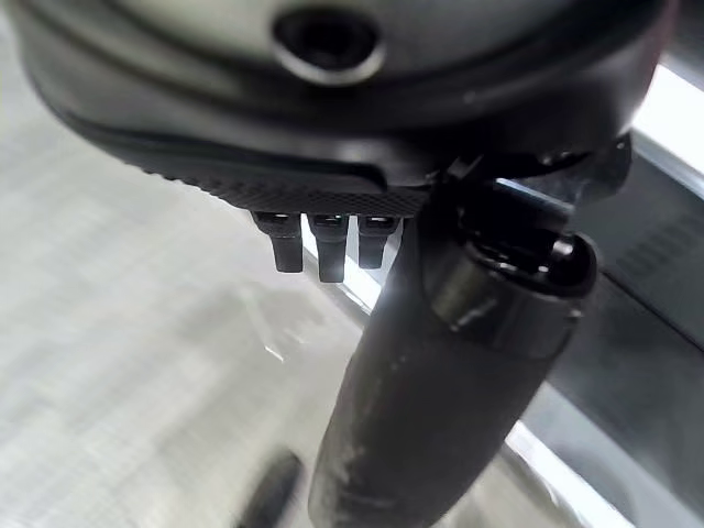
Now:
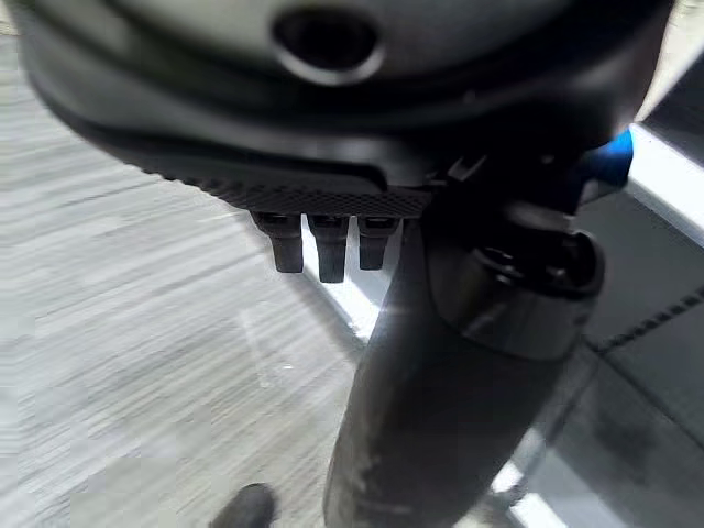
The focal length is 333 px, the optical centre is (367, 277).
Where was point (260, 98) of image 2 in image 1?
on the gripper
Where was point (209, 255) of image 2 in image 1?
[202, 238]
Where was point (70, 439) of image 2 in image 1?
[115, 427]
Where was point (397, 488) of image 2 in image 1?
on the gripper
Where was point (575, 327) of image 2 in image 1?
on the gripper
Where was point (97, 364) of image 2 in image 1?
[122, 359]
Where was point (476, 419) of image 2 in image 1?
on the gripper
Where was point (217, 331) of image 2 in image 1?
[223, 313]
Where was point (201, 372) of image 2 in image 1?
[216, 354]
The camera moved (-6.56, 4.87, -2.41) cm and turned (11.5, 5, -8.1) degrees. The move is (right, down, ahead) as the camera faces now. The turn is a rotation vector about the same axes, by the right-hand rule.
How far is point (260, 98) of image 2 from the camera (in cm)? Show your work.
Match in image 1: it moves with the camera, so can't triangulate
Estimated depth ≈ 5.0 cm
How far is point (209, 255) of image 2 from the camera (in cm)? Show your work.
Match in image 1: (202, 238)
Lens distortion: small
Corrected for the turn = (202, 238) rotated by (-11.5, -5, 8.1) degrees = (169, 279)
Shift in x = 169 - 209 = -40 px
Pixels from centre = 169 - 367 = -198 px
Depth = (focal length * move right - pixels from centre * move ahead) / shift = (333 * (-6.56) - (-198) * (-2.41)) / (-40) = (-2184.48 - 477.18) / (-40) = -2661.66 / (-40) = 66.5 cm
